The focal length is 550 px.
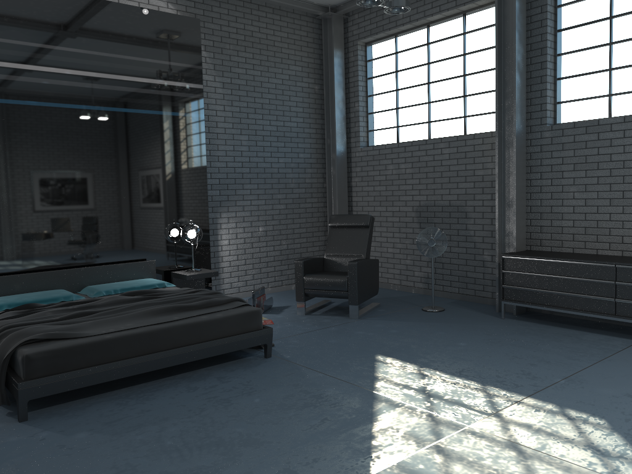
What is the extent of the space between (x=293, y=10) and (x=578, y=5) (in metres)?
3.72

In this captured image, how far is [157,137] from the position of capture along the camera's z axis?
20.7ft

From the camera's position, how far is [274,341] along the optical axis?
510 centimetres

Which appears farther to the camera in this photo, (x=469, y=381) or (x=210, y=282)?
(x=210, y=282)

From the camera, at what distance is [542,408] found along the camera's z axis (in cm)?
338

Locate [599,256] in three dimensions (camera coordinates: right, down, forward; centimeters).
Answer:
(272, 19, 525)

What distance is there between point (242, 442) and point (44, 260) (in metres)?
3.61

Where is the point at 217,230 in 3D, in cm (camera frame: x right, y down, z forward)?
(-127, -8, 703)

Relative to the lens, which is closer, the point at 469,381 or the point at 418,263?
the point at 469,381

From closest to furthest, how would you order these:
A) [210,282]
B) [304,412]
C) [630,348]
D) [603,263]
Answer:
[304,412] → [630,348] → [603,263] → [210,282]

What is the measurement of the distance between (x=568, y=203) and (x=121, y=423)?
467cm

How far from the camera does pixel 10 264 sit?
5.41m

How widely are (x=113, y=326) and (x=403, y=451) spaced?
232cm

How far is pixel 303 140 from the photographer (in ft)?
25.8

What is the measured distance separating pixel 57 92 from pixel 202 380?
3481 mm

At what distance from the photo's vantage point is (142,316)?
4250mm

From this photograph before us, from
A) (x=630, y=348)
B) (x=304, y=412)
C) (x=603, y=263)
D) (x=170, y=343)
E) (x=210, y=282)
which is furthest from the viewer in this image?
(x=210, y=282)

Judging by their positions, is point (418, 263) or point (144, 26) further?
point (418, 263)

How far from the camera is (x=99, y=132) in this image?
5893mm

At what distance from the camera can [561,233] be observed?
5715mm

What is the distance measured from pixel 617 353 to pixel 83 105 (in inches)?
220

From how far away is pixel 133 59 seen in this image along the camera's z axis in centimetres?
610

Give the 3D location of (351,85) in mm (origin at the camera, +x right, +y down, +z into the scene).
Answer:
(515, -2199, 7943)
